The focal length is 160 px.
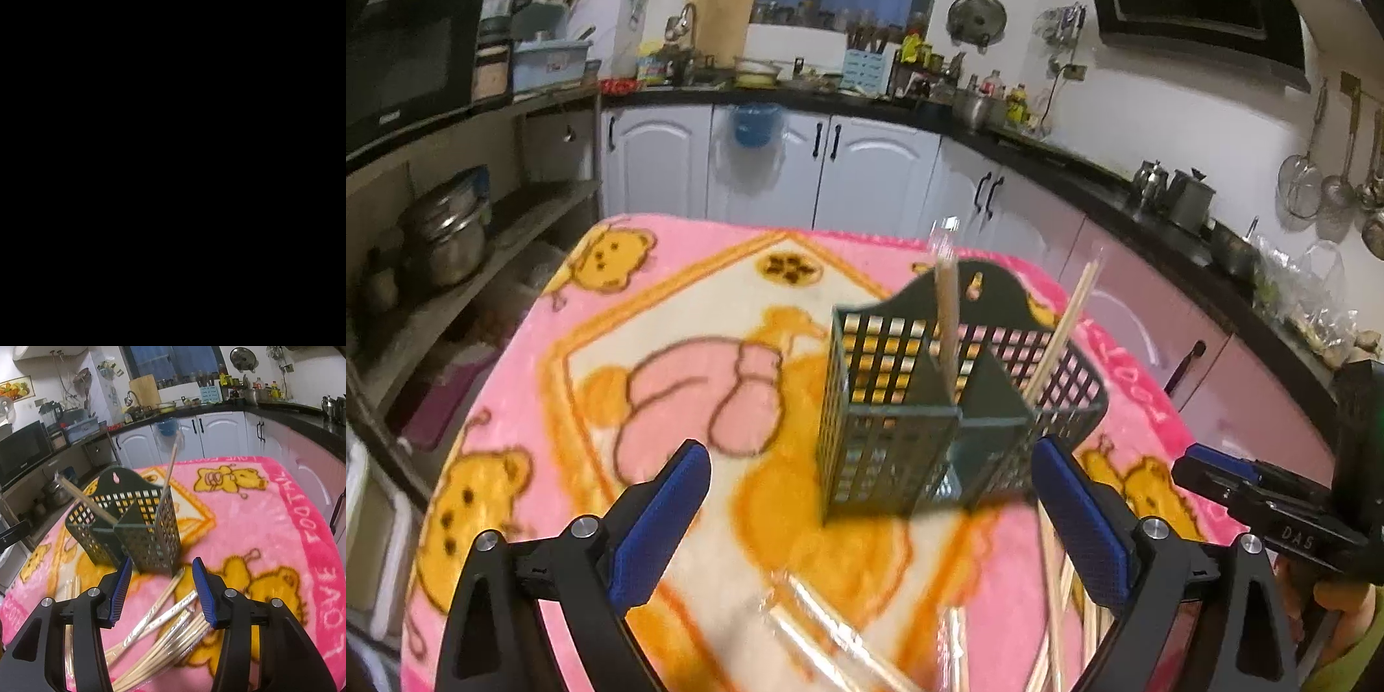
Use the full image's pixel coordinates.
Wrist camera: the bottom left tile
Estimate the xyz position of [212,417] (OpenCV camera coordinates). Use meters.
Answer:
(0.334, -0.822, 1.125)

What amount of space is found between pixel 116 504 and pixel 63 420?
1343 mm

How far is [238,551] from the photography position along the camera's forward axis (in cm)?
25.5

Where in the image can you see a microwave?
(20, 453)

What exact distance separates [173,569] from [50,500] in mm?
1133

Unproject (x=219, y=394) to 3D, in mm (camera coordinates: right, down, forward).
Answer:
(524, -1339, 1326)

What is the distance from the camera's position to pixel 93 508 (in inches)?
8.97

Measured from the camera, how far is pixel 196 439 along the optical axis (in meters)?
1.28

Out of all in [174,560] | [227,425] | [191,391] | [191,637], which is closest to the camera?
[191,637]

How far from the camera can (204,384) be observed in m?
1.31

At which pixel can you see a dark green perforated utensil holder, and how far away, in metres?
(132, 532), 0.203 metres

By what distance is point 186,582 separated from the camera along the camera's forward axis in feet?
0.77

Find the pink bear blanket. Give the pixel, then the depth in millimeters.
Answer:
(257, 516), 305 millimeters

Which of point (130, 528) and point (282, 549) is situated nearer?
point (130, 528)

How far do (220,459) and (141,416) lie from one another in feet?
4.69

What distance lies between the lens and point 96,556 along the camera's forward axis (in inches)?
11.09

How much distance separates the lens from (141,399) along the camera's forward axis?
1500 millimetres

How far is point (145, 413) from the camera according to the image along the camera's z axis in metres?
1.59

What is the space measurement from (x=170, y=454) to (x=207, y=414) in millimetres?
511

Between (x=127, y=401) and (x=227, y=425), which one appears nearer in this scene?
(x=227, y=425)
